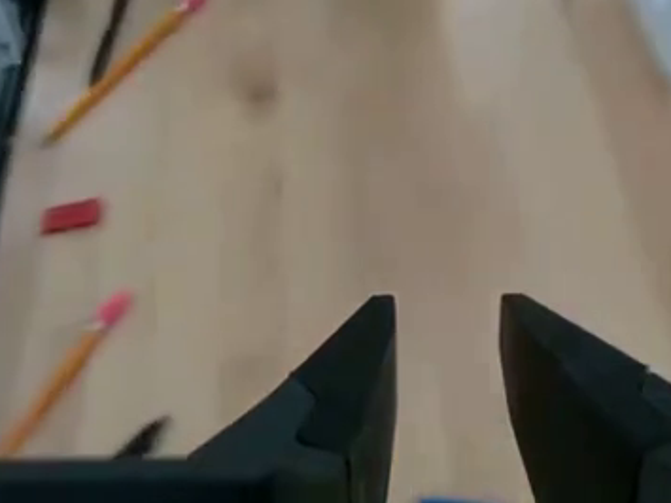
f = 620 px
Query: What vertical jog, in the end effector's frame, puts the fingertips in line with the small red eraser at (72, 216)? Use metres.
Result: Down by 0.109 metres.
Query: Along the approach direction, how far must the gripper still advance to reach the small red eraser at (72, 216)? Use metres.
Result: 0.344 metres.
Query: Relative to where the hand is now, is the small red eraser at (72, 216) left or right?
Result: Left.
